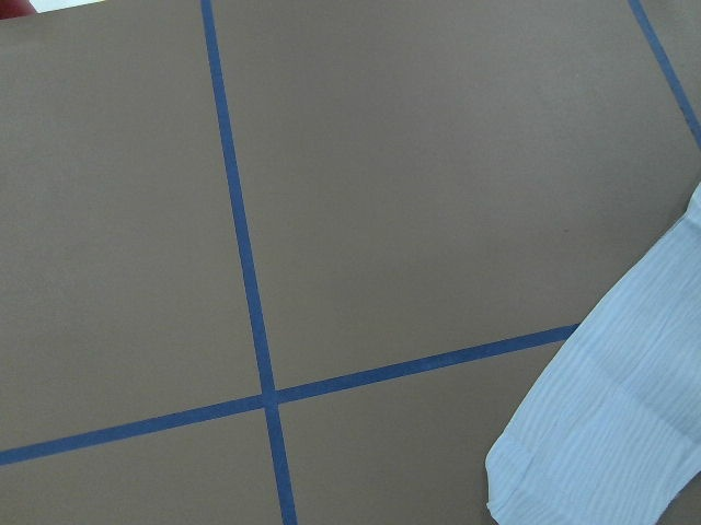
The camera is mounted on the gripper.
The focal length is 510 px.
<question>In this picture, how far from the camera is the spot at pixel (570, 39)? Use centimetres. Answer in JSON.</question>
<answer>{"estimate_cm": 47.1}</answer>
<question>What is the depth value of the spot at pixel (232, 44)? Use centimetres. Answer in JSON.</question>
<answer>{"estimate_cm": 47.1}</answer>
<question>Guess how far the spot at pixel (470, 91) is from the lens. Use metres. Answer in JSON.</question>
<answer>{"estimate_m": 0.454}</answer>
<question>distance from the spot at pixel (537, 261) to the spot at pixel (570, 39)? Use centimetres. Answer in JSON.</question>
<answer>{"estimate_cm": 22.3}</answer>
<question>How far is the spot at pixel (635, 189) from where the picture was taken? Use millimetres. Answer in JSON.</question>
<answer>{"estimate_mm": 426}</answer>
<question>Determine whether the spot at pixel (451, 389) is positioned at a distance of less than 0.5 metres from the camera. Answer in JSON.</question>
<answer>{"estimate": true}</answer>
